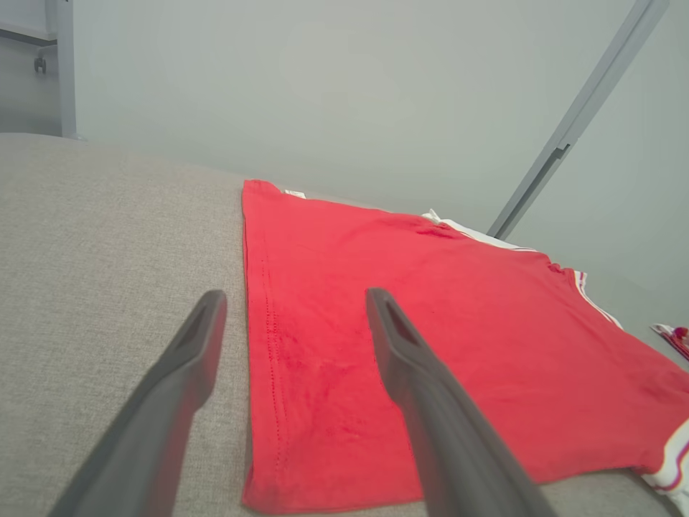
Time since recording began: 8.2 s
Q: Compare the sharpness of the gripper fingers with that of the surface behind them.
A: The gripper fingers are blurry, while the surface behind them is in clearer focus.
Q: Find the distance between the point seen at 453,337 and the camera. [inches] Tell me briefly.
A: Maybe 11.4 inches.
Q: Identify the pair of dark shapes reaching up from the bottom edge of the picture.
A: They are the two fingers of a gripper.
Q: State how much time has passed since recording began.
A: 8.2 seconds have passed since recording began.
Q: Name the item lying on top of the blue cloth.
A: The large cloth is red, not blue.
